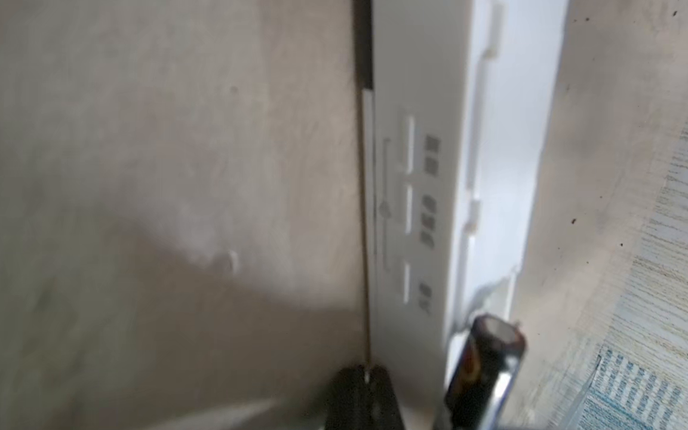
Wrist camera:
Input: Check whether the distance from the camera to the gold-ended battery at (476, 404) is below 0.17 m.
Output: Yes.
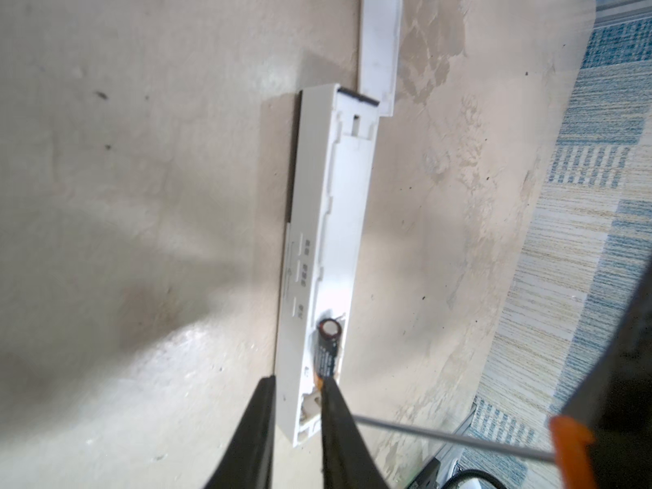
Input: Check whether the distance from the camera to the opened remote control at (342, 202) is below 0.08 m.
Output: No.
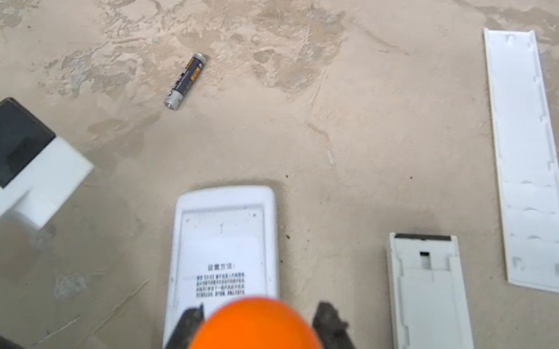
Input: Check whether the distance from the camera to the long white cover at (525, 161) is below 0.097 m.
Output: No.
